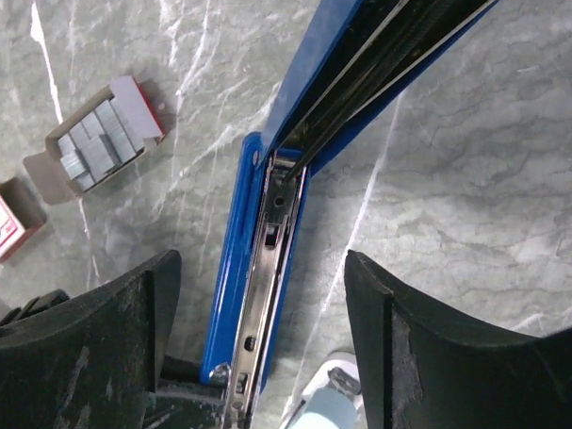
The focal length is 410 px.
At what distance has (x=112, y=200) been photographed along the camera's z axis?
0.25 metres

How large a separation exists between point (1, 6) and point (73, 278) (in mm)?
179

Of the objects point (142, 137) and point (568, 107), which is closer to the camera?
point (568, 107)

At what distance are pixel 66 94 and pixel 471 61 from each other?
219 mm

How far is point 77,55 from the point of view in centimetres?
22.8

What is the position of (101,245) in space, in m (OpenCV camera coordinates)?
(-0.121, 0.020, 0.265)

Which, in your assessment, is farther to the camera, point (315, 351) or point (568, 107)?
point (315, 351)

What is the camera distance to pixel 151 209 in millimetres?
239

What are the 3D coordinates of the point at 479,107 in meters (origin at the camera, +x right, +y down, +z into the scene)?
(0.075, -0.042, 0.158)

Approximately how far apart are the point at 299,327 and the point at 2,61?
0.25 meters

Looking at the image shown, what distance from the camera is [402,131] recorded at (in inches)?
6.77

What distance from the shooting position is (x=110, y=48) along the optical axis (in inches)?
8.57

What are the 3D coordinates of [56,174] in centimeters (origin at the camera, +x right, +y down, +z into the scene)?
(-14.1, -2.4, 24.6)

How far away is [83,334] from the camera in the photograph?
0.08m

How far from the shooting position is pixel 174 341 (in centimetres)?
26.3

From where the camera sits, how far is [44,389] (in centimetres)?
6.4

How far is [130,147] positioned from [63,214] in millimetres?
87

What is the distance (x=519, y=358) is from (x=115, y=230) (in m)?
0.25

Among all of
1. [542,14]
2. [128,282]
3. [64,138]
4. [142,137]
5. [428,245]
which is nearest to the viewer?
[128,282]

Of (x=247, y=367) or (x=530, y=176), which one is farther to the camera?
(x=247, y=367)

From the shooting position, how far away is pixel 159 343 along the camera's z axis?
12.5 centimetres

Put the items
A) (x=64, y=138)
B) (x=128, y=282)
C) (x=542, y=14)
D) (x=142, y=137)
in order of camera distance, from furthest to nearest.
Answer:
(x=64, y=138)
(x=142, y=137)
(x=542, y=14)
(x=128, y=282)

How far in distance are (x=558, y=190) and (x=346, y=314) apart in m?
0.11
